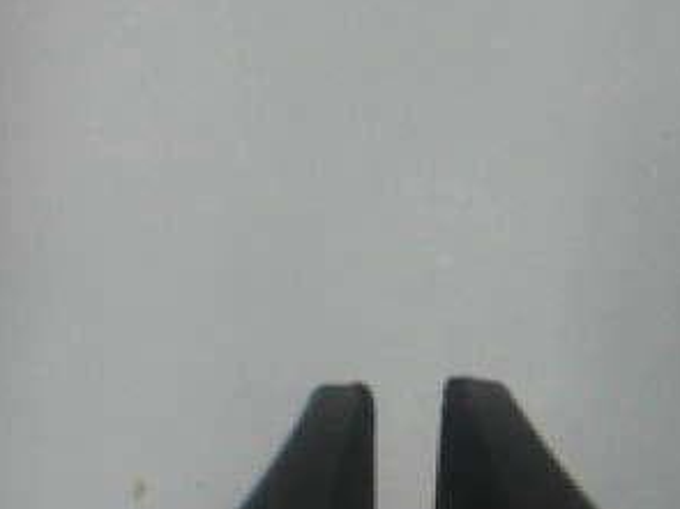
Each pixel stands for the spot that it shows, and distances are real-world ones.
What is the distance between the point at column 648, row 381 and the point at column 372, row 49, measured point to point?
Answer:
0.090 m
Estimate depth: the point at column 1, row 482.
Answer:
0.286 m
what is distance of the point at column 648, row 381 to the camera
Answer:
0.226 m
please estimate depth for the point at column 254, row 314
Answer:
0.259 m
